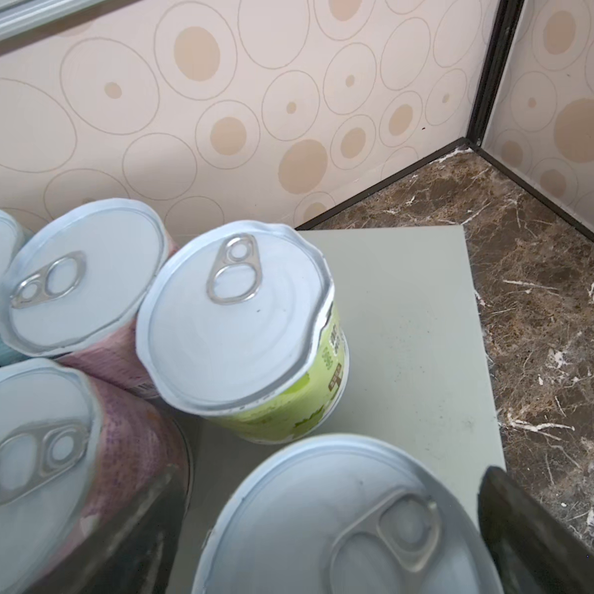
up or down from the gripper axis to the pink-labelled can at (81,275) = up
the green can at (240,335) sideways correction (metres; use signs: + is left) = 0.03
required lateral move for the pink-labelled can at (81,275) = left
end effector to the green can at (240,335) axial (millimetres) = 40
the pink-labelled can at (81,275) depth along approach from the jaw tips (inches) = 3
